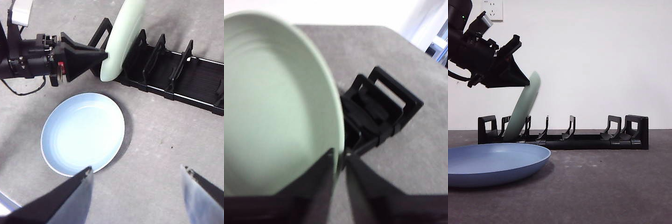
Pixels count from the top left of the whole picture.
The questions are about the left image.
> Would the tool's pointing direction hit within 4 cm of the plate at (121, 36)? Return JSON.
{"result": false}
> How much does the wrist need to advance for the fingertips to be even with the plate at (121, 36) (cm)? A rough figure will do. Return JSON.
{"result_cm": 34}
